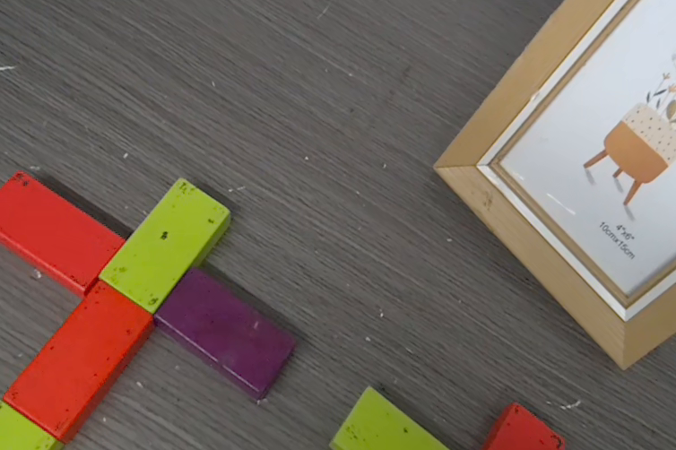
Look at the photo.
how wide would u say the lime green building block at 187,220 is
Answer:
Approximately 3.0 centimeters
